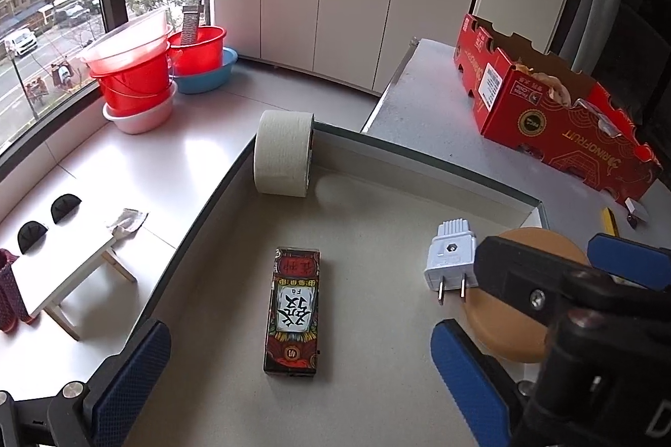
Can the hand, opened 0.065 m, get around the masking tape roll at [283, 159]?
Yes.
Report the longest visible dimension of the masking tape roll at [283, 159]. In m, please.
0.049
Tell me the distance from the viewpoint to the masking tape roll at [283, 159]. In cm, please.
16.3
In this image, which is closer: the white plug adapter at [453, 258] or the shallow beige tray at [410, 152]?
white plug adapter
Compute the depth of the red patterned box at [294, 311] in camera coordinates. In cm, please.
14.4
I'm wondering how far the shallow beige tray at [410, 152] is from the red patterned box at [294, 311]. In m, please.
0.126
